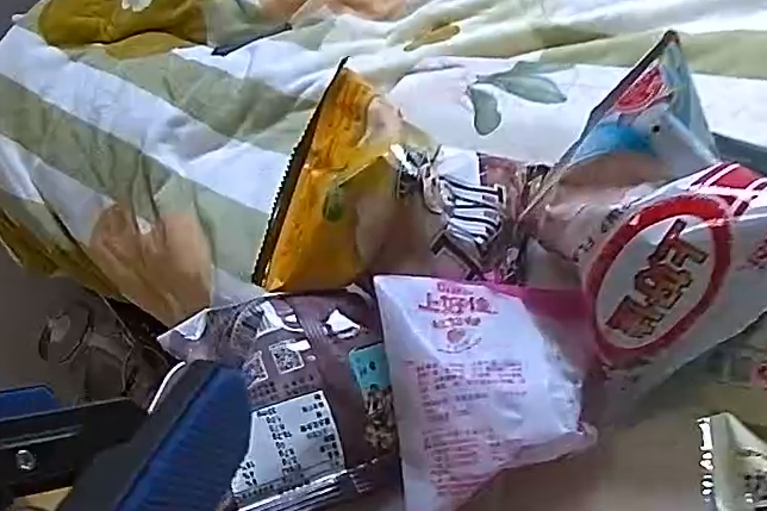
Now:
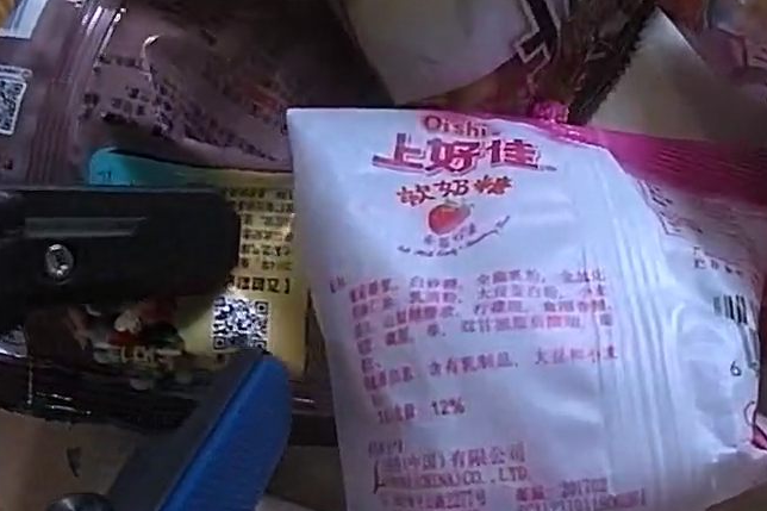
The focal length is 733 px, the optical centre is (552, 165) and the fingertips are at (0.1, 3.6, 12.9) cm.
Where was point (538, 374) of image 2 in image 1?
[497, 400]
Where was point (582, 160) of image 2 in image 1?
[508, 305]
